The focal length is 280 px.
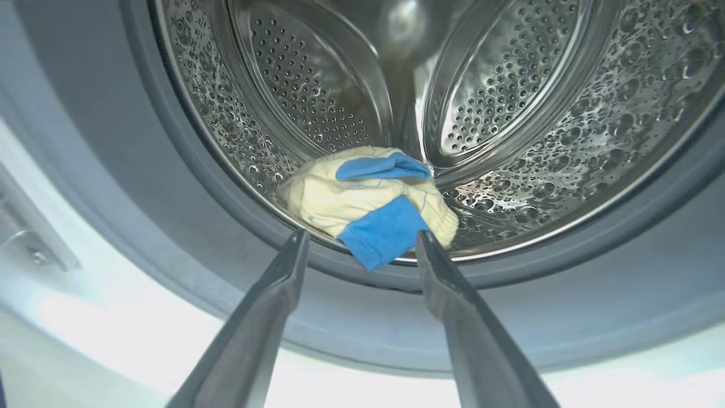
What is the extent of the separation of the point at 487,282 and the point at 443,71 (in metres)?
0.315

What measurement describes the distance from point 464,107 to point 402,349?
0.356 meters

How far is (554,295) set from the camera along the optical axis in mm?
171

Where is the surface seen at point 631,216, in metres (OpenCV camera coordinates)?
(0.162, 0.012, 0.163)

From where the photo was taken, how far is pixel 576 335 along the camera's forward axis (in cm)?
14.9

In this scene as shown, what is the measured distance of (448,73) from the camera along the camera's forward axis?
40.2 centimetres

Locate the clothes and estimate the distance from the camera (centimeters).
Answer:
(339,201), 20.1 centimeters

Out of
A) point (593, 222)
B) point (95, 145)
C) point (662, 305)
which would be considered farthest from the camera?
point (593, 222)

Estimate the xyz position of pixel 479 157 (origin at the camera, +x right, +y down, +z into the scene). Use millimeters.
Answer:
(178, -58, 427)

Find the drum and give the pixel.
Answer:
(566, 113)

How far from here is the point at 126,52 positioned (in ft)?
0.353

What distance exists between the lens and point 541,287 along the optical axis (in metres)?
0.179

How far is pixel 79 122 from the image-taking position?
89 mm

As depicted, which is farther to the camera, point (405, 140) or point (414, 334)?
point (405, 140)

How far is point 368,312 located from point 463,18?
1.264 ft

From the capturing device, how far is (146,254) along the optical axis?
0.112 meters

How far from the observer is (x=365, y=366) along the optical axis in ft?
0.512

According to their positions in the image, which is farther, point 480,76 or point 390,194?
point 480,76

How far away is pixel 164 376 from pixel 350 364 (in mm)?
111
